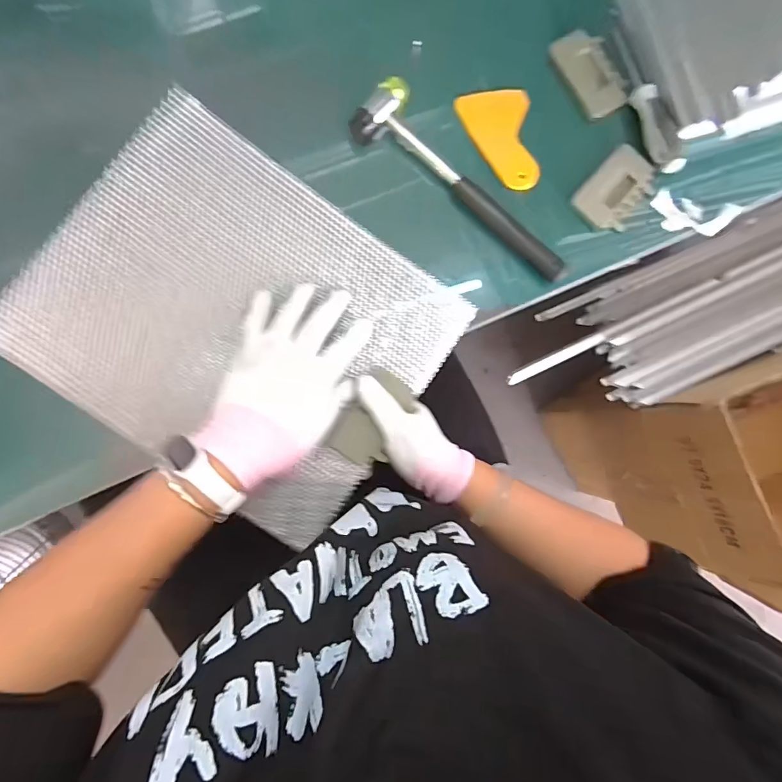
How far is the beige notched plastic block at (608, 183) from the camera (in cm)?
44.1
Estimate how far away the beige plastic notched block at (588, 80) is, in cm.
45.3
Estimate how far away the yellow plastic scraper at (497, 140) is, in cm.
44.0
